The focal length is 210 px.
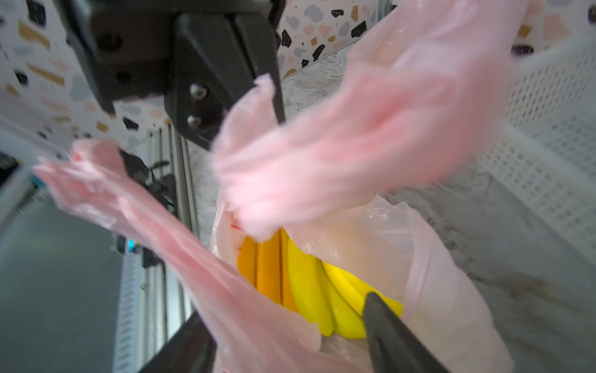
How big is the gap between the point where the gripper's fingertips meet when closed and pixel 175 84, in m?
0.111

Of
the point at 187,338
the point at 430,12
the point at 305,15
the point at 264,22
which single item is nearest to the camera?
the point at 187,338

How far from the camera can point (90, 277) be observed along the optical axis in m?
0.398

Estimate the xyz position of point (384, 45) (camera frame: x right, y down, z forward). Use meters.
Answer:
(0.142, -0.204, 0.326)

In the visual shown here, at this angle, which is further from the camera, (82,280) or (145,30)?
(82,280)

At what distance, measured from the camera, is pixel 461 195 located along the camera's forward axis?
0.997 ft

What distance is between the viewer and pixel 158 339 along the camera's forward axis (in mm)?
309

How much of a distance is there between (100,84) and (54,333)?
50.5cm

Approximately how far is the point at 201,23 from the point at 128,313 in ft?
1.428

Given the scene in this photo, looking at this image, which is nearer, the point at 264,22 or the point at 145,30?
the point at 145,30

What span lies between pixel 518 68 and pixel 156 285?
0.607m

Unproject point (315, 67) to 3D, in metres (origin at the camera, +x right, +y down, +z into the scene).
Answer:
(0.061, -0.306, 0.584)

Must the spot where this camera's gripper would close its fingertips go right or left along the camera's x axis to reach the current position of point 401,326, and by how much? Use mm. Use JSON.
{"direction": "right", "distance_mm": 37}

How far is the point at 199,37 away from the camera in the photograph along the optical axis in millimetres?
79

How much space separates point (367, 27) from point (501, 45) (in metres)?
0.447

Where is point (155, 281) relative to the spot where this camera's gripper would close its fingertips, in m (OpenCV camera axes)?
(-0.238, 0.104, 0.264)

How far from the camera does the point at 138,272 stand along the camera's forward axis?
37.8cm

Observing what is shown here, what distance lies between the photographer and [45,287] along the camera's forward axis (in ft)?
1.360

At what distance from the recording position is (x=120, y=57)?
0.258 ft

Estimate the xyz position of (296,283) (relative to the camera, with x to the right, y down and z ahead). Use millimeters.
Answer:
(3, 98, 224)

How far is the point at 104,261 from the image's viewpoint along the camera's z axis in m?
0.411

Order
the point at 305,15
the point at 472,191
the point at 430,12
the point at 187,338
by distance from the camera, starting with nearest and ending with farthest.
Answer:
the point at 187,338
the point at 430,12
the point at 472,191
the point at 305,15

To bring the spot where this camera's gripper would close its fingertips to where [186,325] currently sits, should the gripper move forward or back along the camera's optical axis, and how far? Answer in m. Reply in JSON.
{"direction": "back", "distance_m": 0.022}

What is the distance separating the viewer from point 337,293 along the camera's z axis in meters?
0.211

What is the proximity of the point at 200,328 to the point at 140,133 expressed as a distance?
70.8 cm

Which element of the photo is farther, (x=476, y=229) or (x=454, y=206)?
(x=454, y=206)

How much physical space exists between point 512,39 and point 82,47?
20.54 inches
